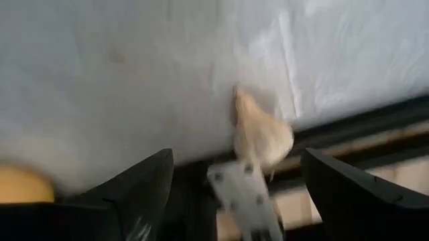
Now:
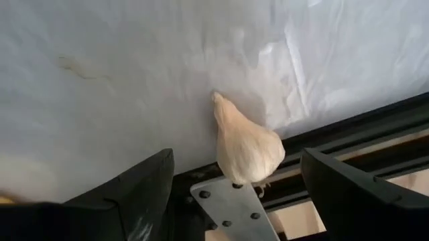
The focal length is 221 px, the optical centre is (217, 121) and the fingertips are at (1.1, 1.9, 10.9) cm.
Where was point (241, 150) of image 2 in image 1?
[259, 137]
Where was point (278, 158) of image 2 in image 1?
[289, 146]
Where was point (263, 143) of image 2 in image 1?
[277, 132]
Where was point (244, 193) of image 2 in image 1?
[254, 178]
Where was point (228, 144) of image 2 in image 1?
[247, 132]
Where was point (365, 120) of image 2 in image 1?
[360, 119]
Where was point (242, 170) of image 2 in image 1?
[259, 152]
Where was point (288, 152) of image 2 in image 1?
[295, 142]
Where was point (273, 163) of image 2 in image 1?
[285, 149]
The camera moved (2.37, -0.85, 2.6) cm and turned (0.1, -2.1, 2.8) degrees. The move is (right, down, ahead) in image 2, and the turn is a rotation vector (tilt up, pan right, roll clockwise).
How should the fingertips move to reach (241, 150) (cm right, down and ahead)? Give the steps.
Same point in image 1: (259, 137)
Lens distortion: small
With the camera's turn undone = (259, 137) rotated by (-0.1, 2.1, -2.8) degrees = (268, 135)
Shift in x = 268 − 241 = 27 px
Pixels from centre = 268 − 217 = 51 px
Depth = (focal length × move right − pixels from centre × move ahead) / shift = (221 × 2.37 − 51 × 2.6) / 27 = (523.77 − 132.6) / 27 = 391.17 / 27 = 14.5 cm
Right of the camera = (x − centre x) × depth / focal length = (241 − 217) × 14.5 / 221 = 1.6 cm
Down from the camera = (y − centre y) × depth / focal length = (150 − 121) × 14.5 / 221 = 1.9 cm
From the fingertips = (right, down, depth) − fingertips = (1.6, 1.9, 14.5) − (1.1, 1.9, 10.9) = (0.5, 0.0, 3.6) cm
Between the fingers? no
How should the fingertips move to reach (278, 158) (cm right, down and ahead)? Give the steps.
Same point in image 1: (289, 146)
Lens distortion: small
With the camera's turn undone = (289, 146) rotated by (-0.1, 2.1, -2.8) degrees = (299, 143)
Shift in x = 299 − 278 = 21 px
Pixels from centre = 299 − 217 = 82 px
Depth = (focal length × move right − pixels from centre × move ahead) / shift = (221 × 2.37 − 82 × 2.6) / 21 = (523.77 − 213.2) / 21 = 310.57 / 21 = 14.8 cm
Right of the camera = (x − centre x) × depth / focal length = (278 − 217) × 14.8 / 221 = 4.1 cm
Down from the camera = (y − centre y) × depth / focal length = (158 − 121) × 14.8 / 221 = 2.5 cm
From the fingertips = (right, down, depth) − fingertips = (4.1, 2.5, 14.8) − (1.1, 1.9, 10.9) = (3.0, 0.6, 3.9) cm
Between the fingers? no
